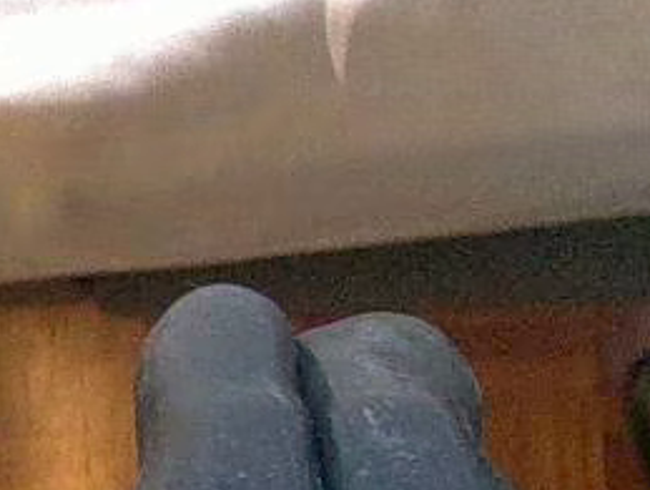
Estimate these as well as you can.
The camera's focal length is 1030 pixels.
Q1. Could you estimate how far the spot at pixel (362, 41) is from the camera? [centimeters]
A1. 30.8 centimeters

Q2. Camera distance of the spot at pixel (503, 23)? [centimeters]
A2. 30.3 centimeters

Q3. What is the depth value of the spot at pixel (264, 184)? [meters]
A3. 0.356 meters

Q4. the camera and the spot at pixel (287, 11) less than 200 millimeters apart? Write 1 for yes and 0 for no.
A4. 0

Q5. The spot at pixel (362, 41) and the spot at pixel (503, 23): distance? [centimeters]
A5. 4.1 centimeters

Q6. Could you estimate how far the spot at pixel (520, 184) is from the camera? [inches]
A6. 14.1 inches

